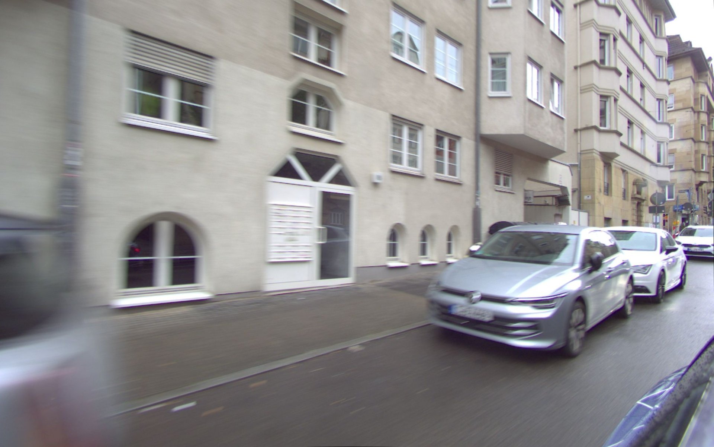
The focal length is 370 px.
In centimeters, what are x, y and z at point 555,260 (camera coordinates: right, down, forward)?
(266, 51, 482)

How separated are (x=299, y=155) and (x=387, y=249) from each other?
127 inches

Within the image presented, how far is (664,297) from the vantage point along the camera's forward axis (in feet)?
23.1

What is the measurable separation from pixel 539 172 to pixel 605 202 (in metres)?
7.57

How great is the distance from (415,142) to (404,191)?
1.54 metres

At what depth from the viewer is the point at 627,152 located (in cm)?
2189

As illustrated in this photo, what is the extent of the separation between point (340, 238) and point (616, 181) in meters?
18.6

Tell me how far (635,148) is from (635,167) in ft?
3.68

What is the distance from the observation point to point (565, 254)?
5767 mm

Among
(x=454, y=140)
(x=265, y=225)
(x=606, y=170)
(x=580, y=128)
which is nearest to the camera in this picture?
(x=265, y=225)

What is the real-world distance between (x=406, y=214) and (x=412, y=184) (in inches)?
30.0

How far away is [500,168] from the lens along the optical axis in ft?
40.5

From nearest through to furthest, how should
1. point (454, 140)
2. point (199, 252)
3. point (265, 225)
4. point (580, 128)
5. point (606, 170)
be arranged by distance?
1. point (199, 252)
2. point (265, 225)
3. point (454, 140)
4. point (580, 128)
5. point (606, 170)

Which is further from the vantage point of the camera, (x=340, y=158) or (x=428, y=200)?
(x=428, y=200)

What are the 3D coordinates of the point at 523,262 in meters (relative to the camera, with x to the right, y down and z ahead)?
(2.22, 0.53, 4.77)

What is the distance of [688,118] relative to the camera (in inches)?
1567

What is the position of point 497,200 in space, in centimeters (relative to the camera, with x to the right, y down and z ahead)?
(477, -59, 1210)

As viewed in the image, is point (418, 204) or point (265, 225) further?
point (418, 204)

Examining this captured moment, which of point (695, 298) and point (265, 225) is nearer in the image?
point (265, 225)

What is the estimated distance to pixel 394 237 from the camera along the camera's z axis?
9577 millimetres

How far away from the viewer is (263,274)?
6.67 m

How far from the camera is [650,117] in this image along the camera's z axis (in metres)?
25.8

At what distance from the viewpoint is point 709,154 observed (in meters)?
40.8
